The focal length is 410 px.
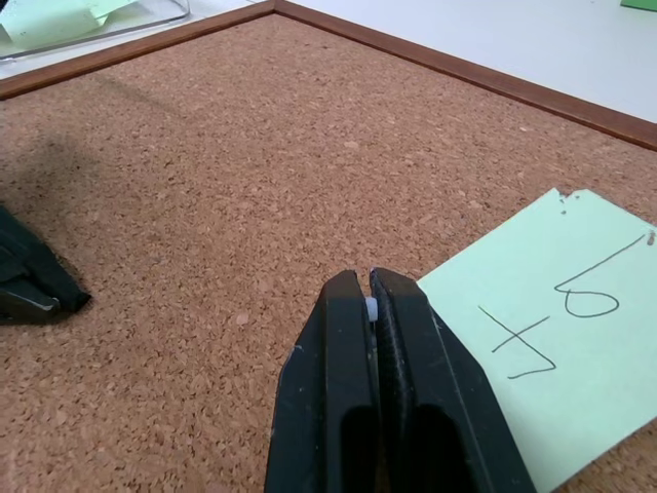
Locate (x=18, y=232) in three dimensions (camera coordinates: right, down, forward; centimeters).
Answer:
(-8.0, -0.4, 10.7)

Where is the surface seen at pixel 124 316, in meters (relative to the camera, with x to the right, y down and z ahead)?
(-0.052, 0.018, 0.108)

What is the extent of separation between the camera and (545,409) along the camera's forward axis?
3.46 inches

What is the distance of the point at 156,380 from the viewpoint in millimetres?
96

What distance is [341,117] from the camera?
176mm

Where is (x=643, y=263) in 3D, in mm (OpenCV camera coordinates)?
(92, 4, 115)

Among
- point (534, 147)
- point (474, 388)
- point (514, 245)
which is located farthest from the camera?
point (534, 147)

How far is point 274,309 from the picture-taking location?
0.357 feet

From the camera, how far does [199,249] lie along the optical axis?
0.124 meters

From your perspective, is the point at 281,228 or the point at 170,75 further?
the point at 170,75

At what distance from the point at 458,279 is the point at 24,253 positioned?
116mm

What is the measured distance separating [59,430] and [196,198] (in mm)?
78

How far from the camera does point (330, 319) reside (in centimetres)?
7.5

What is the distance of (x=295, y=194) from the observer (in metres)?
0.141

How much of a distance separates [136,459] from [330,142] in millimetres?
124

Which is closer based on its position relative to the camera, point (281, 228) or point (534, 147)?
point (281, 228)

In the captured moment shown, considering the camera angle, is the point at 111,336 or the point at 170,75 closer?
the point at 111,336

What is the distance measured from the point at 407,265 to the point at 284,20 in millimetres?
214

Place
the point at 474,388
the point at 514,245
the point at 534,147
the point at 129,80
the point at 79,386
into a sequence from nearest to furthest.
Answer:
1. the point at 474,388
2. the point at 79,386
3. the point at 514,245
4. the point at 534,147
5. the point at 129,80

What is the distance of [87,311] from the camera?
10.9 centimetres

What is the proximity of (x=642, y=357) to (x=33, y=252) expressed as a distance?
154 mm

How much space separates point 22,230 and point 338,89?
5.59 inches

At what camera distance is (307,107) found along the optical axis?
0.182 metres
